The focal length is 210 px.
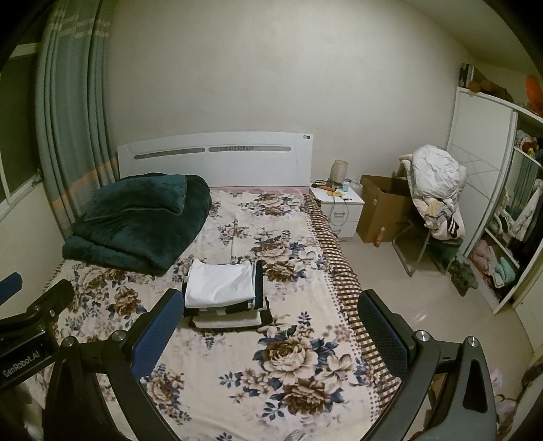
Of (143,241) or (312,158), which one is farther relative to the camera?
(312,158)

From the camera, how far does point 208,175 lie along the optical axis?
1836 mm

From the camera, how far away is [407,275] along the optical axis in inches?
70.54

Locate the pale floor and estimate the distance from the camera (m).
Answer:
(424, 295), 1.576 m

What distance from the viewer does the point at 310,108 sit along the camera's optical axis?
5.332 ft

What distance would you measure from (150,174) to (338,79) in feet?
6.072

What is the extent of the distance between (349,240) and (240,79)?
193.7 cm

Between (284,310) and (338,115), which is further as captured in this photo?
(338,115)

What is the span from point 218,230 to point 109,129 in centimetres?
164.1

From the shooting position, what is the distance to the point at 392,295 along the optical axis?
159.6cm

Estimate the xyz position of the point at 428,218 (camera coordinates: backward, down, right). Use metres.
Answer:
(-1.432, -0.112, 1.356)

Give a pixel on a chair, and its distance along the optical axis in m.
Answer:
[419, 257], 1.641 m

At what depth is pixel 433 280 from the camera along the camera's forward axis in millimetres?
1734

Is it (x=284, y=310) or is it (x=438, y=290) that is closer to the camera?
(x=284, y=310)

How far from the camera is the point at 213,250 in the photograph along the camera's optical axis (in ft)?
3.822

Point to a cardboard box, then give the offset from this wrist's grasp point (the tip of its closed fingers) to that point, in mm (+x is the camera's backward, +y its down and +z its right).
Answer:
(383, 207), offset (-1763, -284, 1131)

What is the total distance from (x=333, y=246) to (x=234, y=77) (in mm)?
1573

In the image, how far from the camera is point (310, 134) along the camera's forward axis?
1770 mm

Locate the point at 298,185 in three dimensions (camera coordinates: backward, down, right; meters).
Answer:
(-2.008, -0.456, 0.260)

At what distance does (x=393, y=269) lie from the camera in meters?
1.868
